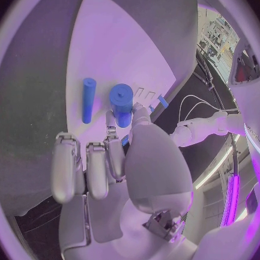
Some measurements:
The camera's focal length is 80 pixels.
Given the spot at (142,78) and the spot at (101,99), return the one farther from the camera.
The spot at (142,78)
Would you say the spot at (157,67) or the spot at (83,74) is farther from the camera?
The spot at (157,67)
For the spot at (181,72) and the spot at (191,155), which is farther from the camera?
The spot at (191,155)
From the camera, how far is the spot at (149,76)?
About 6.0 inches
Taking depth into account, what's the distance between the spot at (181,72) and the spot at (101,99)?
About 14.4 inches
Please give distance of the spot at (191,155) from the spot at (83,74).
About 47.5 inches
